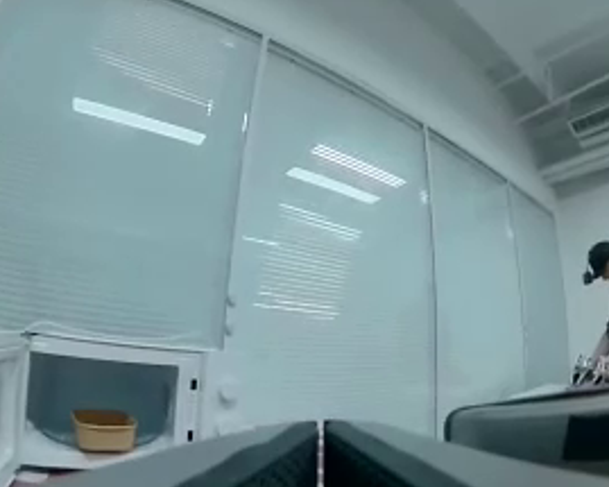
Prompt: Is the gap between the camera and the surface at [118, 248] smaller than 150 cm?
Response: Yes

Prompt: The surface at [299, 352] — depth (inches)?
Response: 46.2

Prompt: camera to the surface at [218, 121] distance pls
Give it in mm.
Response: 1206

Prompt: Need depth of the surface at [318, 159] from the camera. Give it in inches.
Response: 56.4

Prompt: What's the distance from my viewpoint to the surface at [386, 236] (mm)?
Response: 1557

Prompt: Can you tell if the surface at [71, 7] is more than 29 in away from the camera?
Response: Yes

